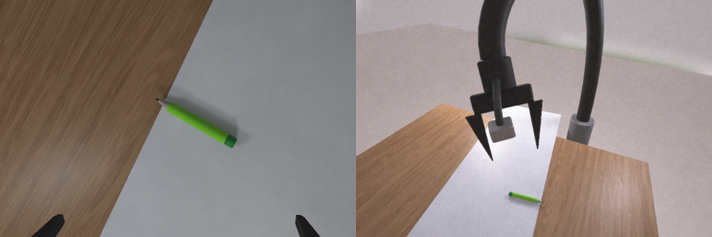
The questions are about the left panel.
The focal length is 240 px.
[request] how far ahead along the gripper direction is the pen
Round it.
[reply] Something like 11 centimeters.
